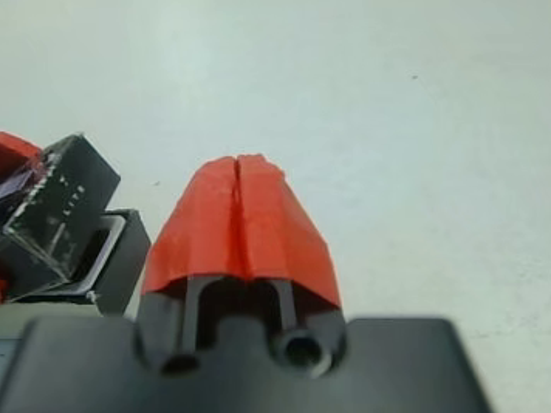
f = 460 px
Prompt: Which is farther from the spot the photo was taken from, the surface at 146,197 or the box at pixel 112,260?
Response: the surface at 146,197

Prompt: How much distance lies between the surface at 449,53 and the box at pixel 112,260, point to point? (in inches)
Response: 8.0in

Prompt: What's the 3D distance the surface at 335,203 to the surface at 106,269? (in inches)
Response: 3.5in

Prompt: distance from camera to the surface at 431,62? (in inches)
Response: 9.7in

